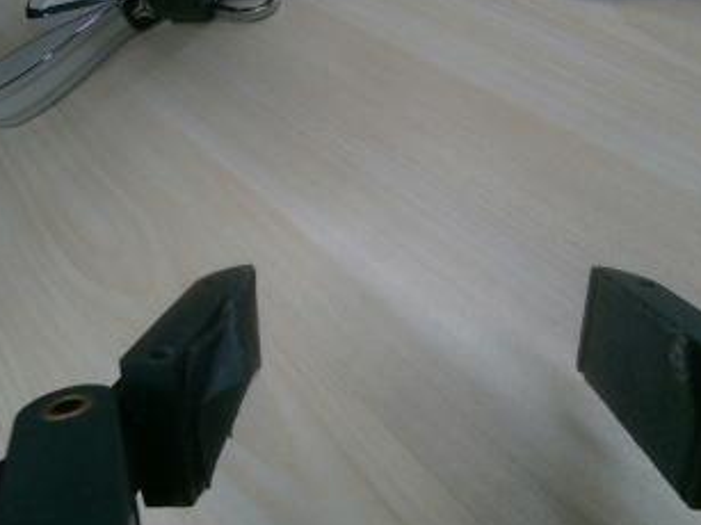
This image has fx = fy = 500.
How far do you reckon pixel <3, 421> is from pixel <345, 144>, in cm? Just the number.
13.7
distance from camera to pixel <345, 144>, in cm? Just the number.
17.5
Tell me the distance from the viewpoint to pixel <3, 421>. Answer in cm. Just the number.
15.3
i need the depth for pixel <247, 307>
Answer in cm. Just the number.
9.4
